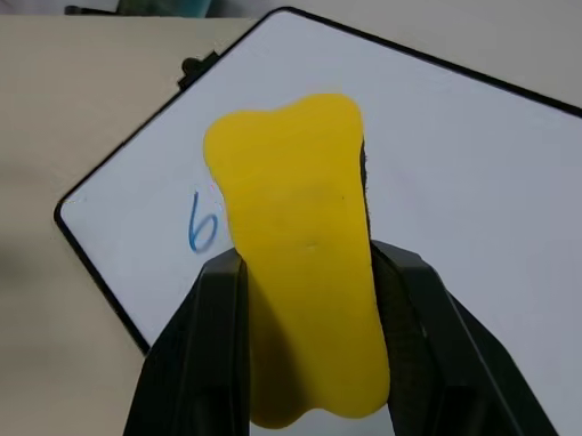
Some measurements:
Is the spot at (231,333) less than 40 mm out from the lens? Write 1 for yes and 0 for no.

0

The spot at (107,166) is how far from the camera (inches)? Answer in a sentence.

The camera sees the spot at (107,166) at a depth of 11.7 in.

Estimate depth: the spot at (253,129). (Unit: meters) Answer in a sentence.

From the lens, the spot at (253,129) is about 0.098 m away.

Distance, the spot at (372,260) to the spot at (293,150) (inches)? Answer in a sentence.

The direct distance between the spot at (372,260) and the spot at (293,150) works out to 1.1 in.

